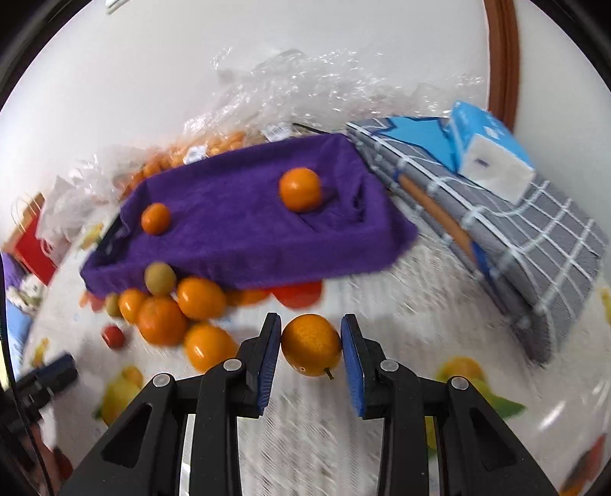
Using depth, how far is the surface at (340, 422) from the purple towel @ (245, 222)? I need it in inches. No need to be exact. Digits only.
8
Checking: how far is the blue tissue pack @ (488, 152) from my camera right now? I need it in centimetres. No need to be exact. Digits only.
17
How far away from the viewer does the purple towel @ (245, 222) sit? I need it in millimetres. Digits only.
237
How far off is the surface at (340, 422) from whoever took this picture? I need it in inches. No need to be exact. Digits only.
4
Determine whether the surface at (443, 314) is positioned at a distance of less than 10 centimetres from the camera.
no
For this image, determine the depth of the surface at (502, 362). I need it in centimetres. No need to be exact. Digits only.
11
